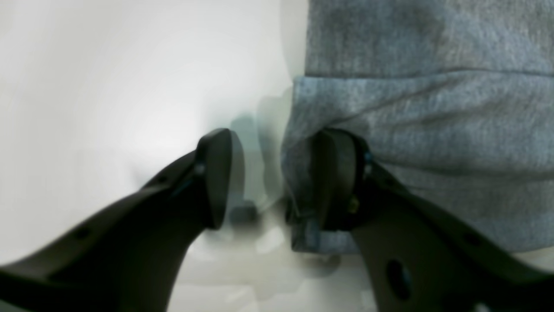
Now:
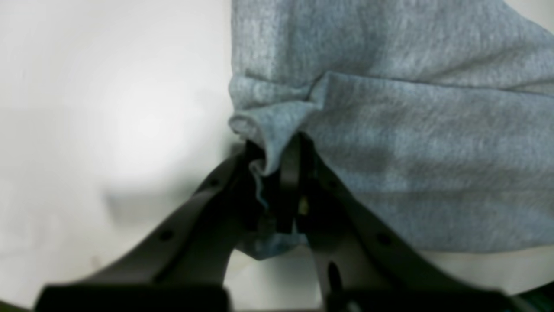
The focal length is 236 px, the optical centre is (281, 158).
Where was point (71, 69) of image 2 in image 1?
out of view
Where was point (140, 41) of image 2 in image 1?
out of view
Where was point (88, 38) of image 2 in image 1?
out of view
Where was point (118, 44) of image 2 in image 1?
out of view
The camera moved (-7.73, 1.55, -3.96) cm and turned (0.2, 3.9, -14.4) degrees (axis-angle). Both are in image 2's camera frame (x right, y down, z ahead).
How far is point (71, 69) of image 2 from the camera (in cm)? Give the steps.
Match in image 1: out of view, so can't triangulate
Depth ~ 12.2 cm
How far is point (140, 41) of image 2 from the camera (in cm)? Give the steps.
Match in image 1: out of view, so can't triangulate
Depth ~ 12.3 cm
